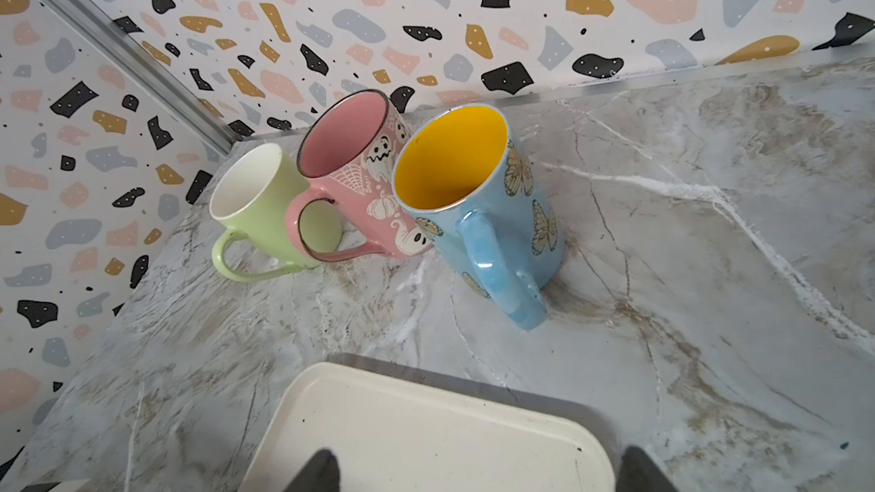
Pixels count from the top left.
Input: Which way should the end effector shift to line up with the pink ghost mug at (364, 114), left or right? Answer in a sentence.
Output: The pink ghost mug at (364, 114) lies to the gripper's left.
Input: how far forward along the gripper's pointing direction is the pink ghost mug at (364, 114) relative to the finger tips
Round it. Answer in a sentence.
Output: Only counting the approach direction, the pink ghost mug at (364, 114) is forward of the fingertip plane by 32 centimetres.
